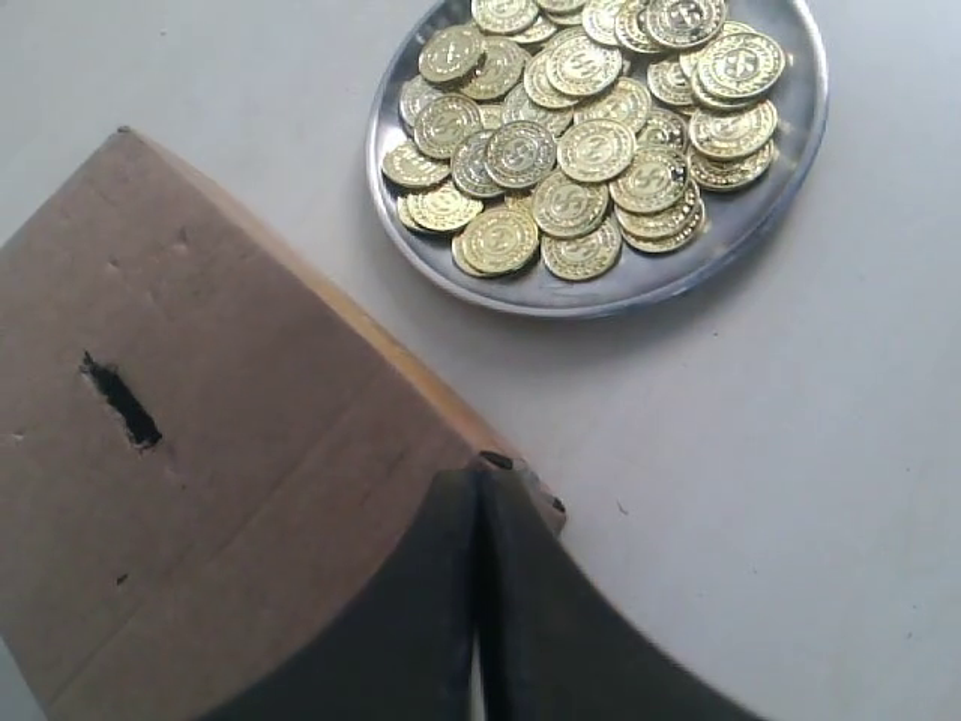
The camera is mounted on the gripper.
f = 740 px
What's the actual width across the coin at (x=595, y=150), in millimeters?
34 mm
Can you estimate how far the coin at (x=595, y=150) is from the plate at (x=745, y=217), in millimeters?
73 mm
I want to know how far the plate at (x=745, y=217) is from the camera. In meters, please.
0.299 m
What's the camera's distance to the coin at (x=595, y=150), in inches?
13.1 in
